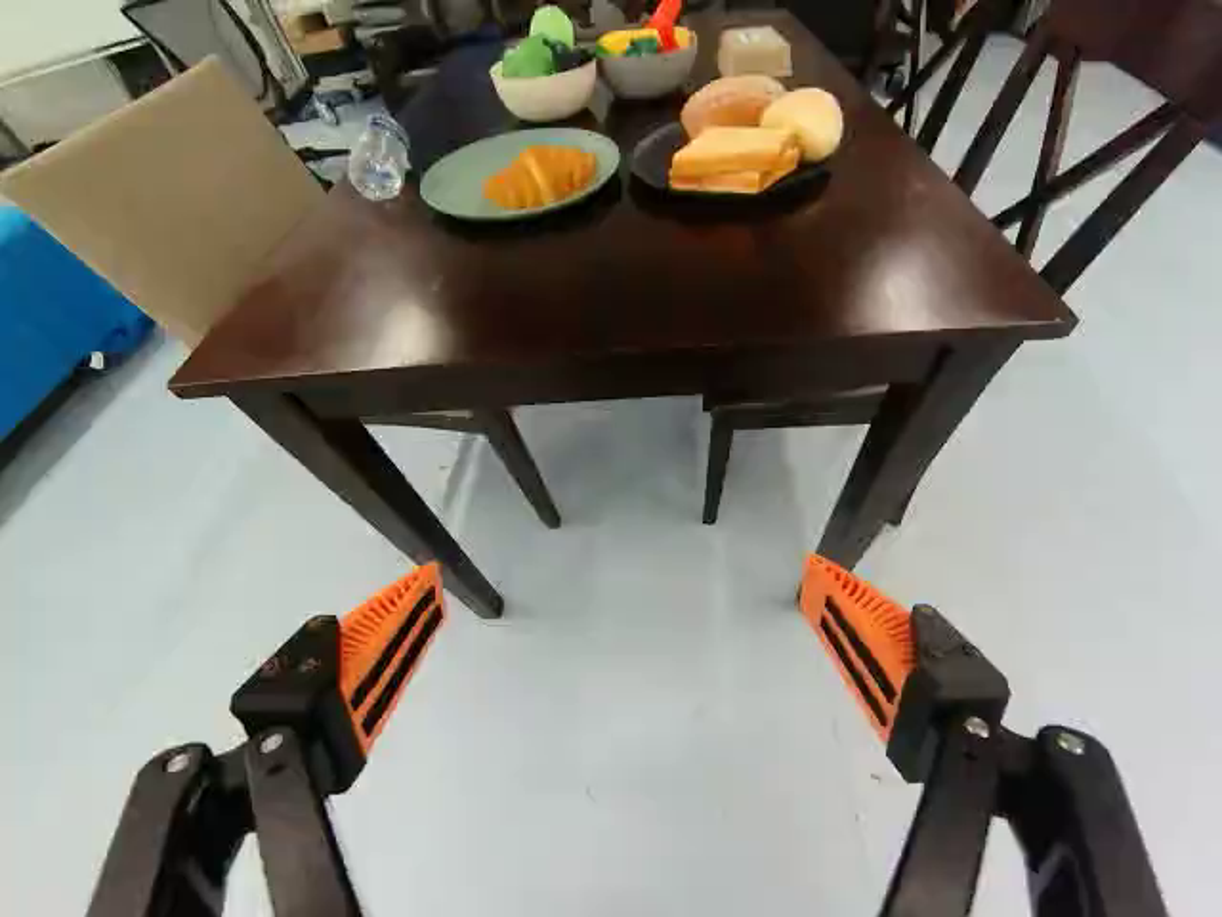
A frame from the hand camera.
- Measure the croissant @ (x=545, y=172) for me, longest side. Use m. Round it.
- 0.14 metres
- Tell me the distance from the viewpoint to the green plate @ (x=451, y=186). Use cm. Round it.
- 59 centimetres
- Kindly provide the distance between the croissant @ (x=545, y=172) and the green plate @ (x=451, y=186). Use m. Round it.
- 0.15 metres
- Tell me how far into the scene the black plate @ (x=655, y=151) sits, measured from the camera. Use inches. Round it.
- 23 inches
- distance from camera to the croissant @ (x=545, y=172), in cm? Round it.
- 52 centimetres
